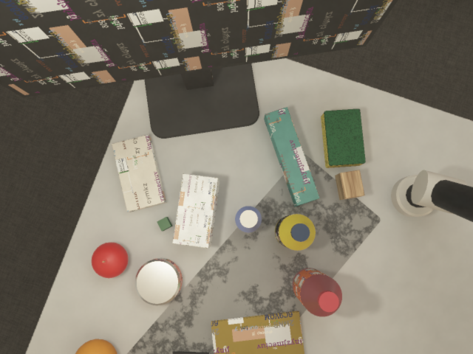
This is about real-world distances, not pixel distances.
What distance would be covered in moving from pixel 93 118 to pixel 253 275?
0.988m

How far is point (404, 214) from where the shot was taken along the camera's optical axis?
0.806m

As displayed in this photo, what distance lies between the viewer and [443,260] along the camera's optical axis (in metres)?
0.804

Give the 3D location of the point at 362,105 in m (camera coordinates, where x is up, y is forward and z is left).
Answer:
(0.146, 0.842, -0.255)

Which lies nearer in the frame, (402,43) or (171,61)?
(171,61)

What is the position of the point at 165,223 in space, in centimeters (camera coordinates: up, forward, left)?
(-9.0, 79.6, 13.7)

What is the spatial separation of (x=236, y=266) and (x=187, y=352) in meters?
0.184

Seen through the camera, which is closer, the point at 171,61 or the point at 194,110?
the point at 171,61

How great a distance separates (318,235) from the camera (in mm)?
809

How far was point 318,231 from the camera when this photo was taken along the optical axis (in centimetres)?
81.0

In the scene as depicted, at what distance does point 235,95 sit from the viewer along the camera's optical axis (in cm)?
83.6

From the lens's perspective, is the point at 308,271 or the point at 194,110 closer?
the point at 308,271

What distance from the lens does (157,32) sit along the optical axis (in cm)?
56.4

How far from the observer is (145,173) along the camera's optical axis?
0.804 m

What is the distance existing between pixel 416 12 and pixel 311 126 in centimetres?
102.5

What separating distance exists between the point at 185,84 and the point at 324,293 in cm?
46.0

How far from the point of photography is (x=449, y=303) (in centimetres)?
79.4
